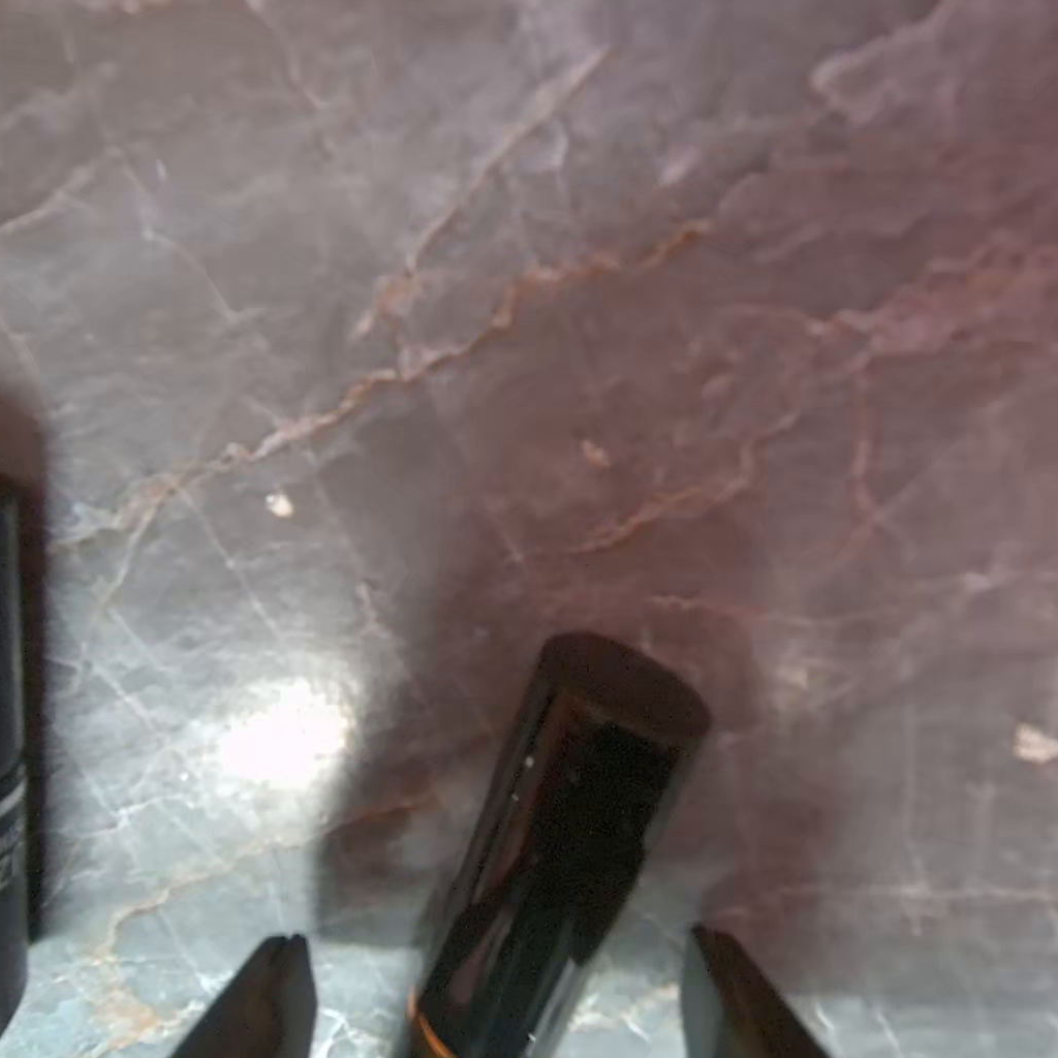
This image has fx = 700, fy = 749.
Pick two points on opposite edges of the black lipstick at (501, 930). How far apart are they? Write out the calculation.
True span ≈ 1.7 cm
Opposite edges: (447, 905), (586, 969)
Span in pixels = sqrt((586 - 447)^2 + (969 - 905)^2) = 153 px
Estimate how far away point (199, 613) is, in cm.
9.1
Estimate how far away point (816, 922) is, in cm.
9.5
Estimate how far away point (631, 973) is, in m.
0.101
